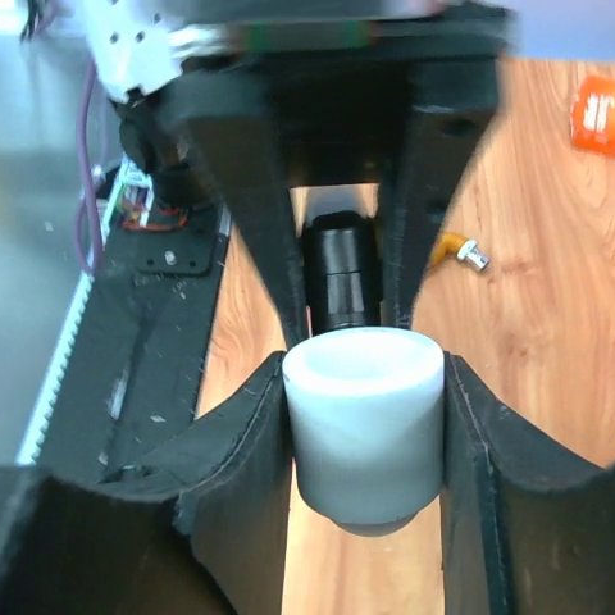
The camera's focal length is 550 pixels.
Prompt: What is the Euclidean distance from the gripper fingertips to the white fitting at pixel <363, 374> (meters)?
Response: 0.039

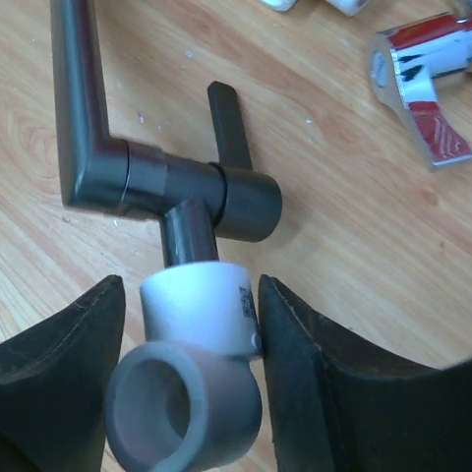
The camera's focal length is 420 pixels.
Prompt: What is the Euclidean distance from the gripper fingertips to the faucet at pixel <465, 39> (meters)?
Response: 0.149

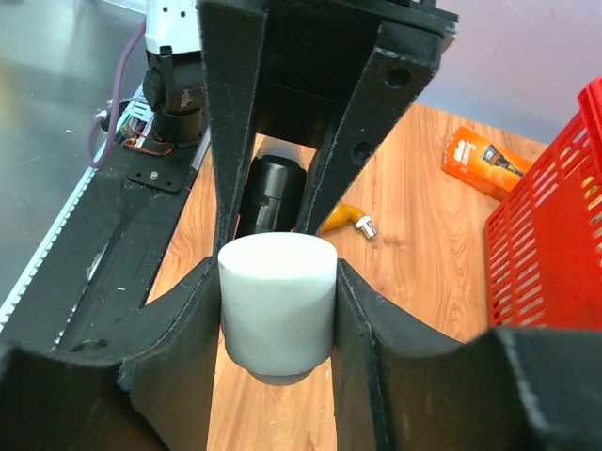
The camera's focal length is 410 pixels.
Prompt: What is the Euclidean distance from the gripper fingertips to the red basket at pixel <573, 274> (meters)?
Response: 0.374

